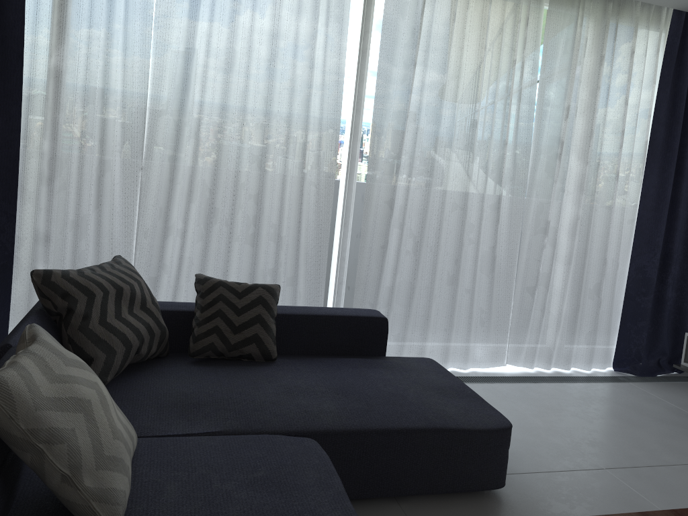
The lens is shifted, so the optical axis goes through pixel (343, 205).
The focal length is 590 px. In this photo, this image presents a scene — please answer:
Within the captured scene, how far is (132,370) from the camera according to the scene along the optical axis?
2455 mm

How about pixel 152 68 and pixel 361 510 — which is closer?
pixel 361 510

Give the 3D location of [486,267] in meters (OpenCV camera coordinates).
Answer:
(0.93, 0.41, 3.88)

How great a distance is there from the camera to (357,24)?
3.66 m

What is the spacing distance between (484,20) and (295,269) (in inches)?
75.8

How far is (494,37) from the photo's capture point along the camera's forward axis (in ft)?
12.4

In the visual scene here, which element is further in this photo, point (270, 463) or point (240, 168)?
point (240, 168)

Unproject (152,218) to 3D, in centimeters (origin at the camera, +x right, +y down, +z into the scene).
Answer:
(-108, 8, 335)

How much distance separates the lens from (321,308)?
3.05 meters

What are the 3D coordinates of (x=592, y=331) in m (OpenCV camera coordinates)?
(1.73, 0.88, 4.13)

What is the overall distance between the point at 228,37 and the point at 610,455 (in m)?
2.91

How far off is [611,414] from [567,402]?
0.24 m

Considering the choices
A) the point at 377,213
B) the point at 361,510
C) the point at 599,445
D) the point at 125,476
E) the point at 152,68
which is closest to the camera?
the point at 125,476

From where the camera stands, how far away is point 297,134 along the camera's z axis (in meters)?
3.53

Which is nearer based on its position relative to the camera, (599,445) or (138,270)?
(599,445)

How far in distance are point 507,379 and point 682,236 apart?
173 centimetres

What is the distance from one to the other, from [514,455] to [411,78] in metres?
2.12

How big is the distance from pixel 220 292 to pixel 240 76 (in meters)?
1.32

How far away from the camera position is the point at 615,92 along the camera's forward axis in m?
4.06

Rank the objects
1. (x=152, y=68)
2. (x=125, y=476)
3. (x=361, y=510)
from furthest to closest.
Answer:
1. (x=152, y=68)
2. (x=361, y=510)
3. (x=125, y=476)

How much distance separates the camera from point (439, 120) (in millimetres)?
3651

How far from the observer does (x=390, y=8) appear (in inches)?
140

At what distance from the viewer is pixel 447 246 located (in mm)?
3822
